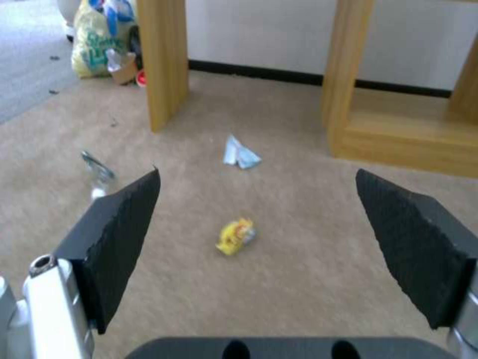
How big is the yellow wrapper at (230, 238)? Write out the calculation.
Physical size ≈ 10.6 cm
Opposite edges: (219, 250), (250, 220)
Size in pixels = √((250 - 219)² + (250 - 220)²) = 43 px
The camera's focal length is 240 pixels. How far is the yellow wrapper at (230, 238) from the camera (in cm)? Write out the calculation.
Depth = focal length × physical size / size in pixels = 240 × 10.6 / 43 = 59.2 cm
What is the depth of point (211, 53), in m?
1.421
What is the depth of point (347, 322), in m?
0.464
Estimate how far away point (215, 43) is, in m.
1.394
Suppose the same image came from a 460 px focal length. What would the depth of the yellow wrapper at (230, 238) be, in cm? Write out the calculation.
Depth = focal length × physical size / size in pixels = 460 × 10.6 / 43 = 113.4 cm
